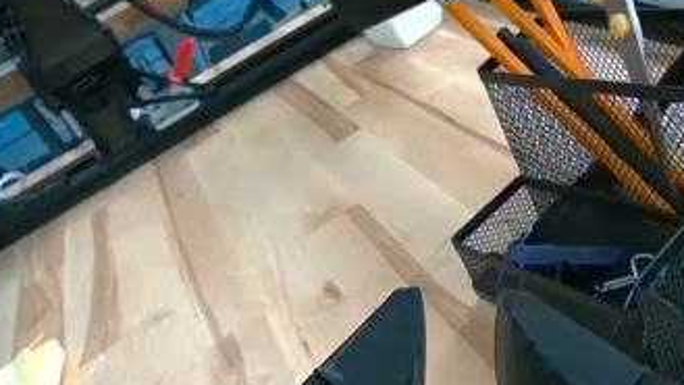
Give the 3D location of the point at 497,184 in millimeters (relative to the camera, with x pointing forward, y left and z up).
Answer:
(398, -94, 5)

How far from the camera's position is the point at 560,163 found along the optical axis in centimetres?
31.6

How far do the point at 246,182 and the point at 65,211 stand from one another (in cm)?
23.6

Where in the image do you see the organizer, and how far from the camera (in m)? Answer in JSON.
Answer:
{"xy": [658, 182], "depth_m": 0.276}

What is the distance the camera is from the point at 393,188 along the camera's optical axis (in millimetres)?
447

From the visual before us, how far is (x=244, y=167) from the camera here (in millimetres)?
584

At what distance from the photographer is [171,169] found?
25.82 inches

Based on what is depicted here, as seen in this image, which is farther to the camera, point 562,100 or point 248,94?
point 248,94

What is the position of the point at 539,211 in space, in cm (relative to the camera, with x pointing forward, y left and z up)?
(33.6, -10.1, -0.9)

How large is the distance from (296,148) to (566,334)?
49.2 centimetres

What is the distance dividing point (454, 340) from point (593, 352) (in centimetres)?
24.3

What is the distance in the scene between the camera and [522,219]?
0.330 metres

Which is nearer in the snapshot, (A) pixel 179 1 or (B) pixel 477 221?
(B) pixel 477 221

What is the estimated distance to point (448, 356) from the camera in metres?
0.309

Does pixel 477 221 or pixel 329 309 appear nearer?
pixel 477 221

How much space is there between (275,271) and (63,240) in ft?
0.954

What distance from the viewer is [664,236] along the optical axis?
29.1cm

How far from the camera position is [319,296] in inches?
15.42
